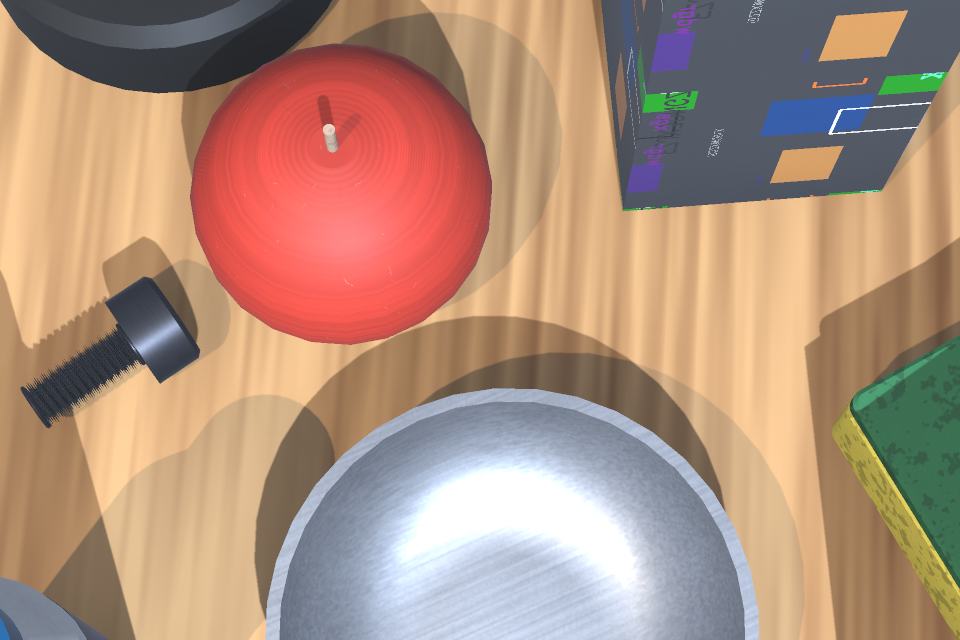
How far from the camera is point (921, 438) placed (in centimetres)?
45.0

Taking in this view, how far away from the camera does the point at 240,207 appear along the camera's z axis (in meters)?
0.439

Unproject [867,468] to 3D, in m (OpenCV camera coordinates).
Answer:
(0.088, 0.034, 0.466)

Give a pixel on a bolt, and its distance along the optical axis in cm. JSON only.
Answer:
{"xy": [134, 339], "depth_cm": 46.6}

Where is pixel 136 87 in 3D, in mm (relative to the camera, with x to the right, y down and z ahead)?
(-83, -56, 500)

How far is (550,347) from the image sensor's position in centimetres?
48.8

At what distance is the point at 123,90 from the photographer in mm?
506

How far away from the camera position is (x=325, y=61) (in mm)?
448

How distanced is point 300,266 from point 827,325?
0.433ft

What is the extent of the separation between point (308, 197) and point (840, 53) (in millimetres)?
114

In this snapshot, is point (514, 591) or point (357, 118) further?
point (514, 591)

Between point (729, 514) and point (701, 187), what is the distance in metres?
0.077

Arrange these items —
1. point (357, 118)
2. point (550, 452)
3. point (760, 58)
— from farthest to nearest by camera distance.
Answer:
point (550, 452) > point (357, 118) > point (760, 58)

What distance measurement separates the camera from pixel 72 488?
1.573 feet

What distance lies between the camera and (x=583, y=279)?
1.617 feet

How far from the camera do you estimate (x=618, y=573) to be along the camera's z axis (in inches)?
18.48

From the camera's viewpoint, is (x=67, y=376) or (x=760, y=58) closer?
(x=760, y=58)

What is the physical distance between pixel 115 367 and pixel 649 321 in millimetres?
125
